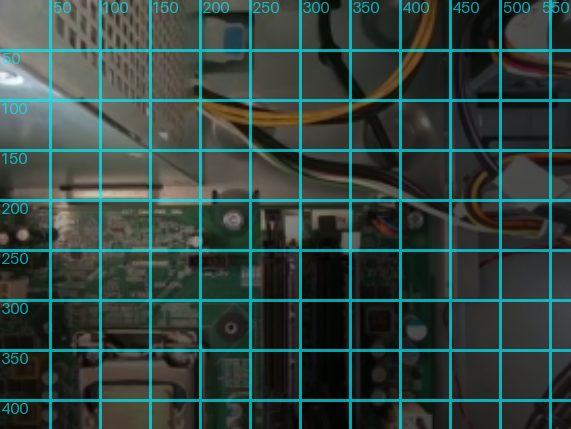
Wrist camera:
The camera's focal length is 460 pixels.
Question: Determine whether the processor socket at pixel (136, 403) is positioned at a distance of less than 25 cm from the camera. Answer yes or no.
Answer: yes

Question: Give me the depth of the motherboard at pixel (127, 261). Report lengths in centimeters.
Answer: 18.5

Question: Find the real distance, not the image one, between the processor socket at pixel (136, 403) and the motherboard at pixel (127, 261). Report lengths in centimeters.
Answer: 5.6

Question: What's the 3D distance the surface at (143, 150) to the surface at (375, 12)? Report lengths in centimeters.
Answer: 13.3

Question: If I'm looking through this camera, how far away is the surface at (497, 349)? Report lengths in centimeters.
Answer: 19.9

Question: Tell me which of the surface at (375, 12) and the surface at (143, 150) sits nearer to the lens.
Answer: surface at (143, 150)

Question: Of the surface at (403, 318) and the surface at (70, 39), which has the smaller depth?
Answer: surface at (70, 39)

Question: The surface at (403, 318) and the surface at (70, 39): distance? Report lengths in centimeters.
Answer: 15.3

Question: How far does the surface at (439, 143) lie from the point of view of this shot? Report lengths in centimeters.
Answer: 19.8

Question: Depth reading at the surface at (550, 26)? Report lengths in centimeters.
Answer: 13.4

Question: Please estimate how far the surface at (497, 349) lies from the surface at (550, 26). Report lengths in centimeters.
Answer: 12.9

